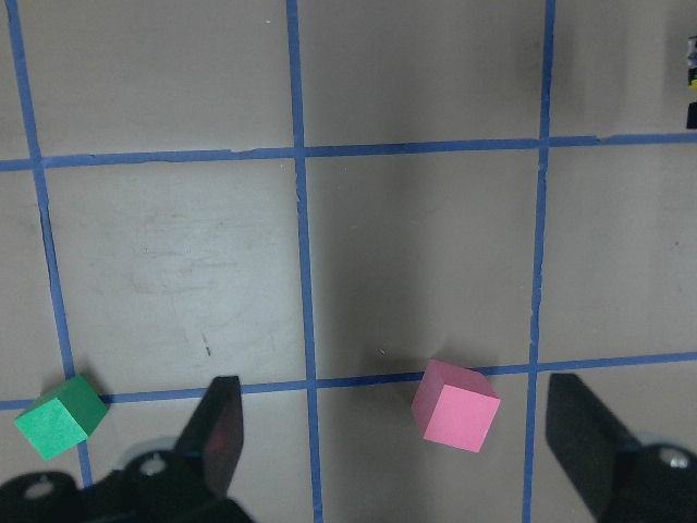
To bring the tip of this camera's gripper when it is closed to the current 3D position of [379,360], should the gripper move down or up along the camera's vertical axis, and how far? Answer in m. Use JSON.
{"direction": "down", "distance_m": 0.066}

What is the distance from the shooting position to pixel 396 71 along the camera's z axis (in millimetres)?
472

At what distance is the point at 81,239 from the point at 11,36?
0.601 feet

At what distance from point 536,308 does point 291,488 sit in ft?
1.073

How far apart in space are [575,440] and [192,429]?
0.092 metres

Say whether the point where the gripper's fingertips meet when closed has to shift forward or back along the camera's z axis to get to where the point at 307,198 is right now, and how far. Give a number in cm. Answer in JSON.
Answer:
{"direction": "forward", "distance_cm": 33.1}

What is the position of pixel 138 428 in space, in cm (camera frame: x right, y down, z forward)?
(-22.6, 17.4, 52.5)

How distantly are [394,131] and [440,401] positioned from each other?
0.259 m

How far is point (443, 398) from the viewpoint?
48.0 cm

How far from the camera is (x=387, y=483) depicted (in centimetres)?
56.3

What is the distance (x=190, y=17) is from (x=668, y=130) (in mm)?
469

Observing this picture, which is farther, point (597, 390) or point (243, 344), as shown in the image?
point (597, 390)

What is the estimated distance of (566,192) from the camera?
1.677 feet

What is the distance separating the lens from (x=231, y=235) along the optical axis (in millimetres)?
492

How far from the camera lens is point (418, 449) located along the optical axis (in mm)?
558

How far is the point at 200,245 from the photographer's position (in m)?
0.491

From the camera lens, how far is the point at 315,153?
1.581 ft

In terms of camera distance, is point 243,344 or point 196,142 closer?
point 196,142

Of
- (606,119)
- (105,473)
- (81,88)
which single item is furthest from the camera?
(105,473)

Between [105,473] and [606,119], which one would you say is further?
[105,473]

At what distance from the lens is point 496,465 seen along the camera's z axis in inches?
22.45

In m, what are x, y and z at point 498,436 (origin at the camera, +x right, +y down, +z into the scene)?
(0.156, 0.195, 0.562)

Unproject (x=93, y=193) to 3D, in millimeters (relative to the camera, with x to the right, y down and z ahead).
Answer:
(-245, -62, 472)

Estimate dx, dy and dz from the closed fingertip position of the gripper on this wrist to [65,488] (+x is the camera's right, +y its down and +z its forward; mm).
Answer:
(-65, 4, -66)

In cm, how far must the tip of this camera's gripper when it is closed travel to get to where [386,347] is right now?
37.4

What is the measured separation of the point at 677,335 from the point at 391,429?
330 mm

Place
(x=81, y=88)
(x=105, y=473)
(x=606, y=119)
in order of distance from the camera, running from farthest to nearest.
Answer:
(x=105, y=473) → (x=606, y=119) → (x=81, y=88)
